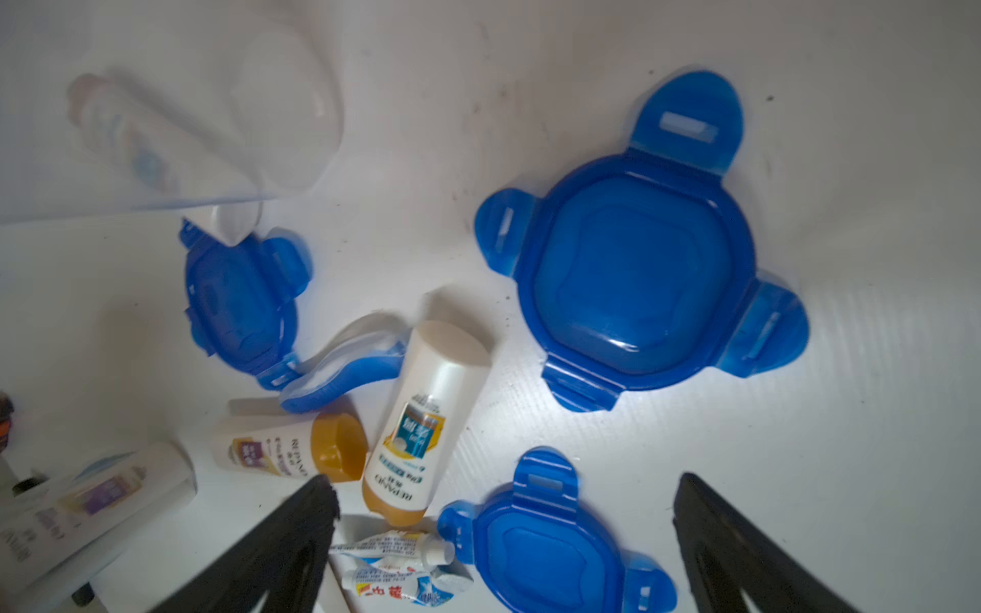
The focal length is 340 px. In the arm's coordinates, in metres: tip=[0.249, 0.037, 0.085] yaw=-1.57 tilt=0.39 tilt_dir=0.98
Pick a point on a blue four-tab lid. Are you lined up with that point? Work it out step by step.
Blue four-tab lid: at (243, 282)
Going straight down, the gripper lands at: (550, 380)
Gap right in the picture ≈ -0.188 m
Gap up in the picture ≈ 0.029 m
Picture right, in the arm's axes = (cos(yaw), sin(yaw)) = (cos(-1.57), sin(-1.57)) = (0.001, -1.000)
Picture up, in the arm's axes = (-sin(yaw), cos(yaw)) = (1.000, 0.001)
Move = gap right · picture right + gap up · picture up = -0.188 · (0.001, -1.000) + 0.029 · (1.000, 0.001) = (0.029, 0.188) m
Goal = tip + move = (0.249, 0.037) + (0.029, 0.188) = (0.278, 0.225) m
Distance to move = √(0.029² + 0.188²) = 0.190 m
Lined up (within 0.02 m)? 0.190 ≥ 0.02, so no
